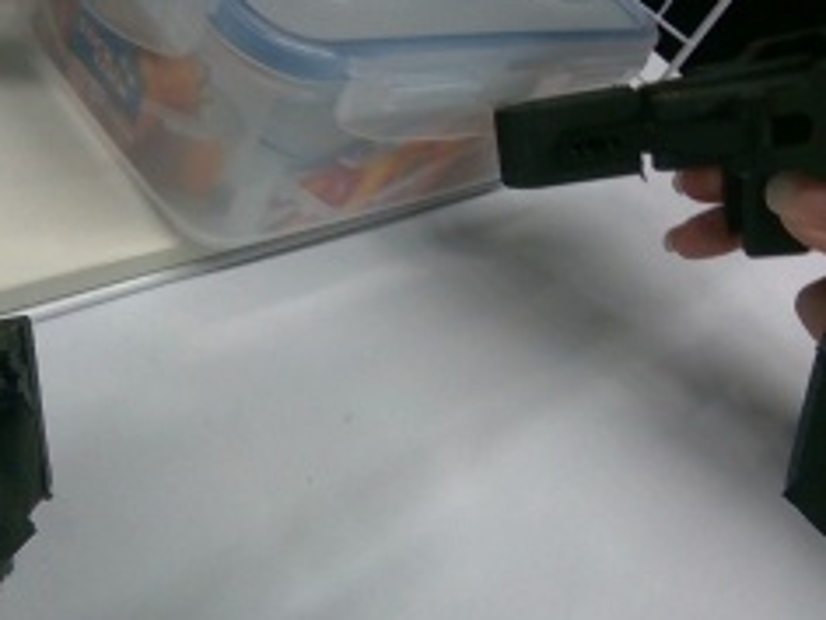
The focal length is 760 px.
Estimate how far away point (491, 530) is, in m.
0.204
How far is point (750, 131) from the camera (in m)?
0.187
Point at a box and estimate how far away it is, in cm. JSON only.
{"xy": [292, 47], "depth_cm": 16.6}
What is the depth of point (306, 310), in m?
0.228
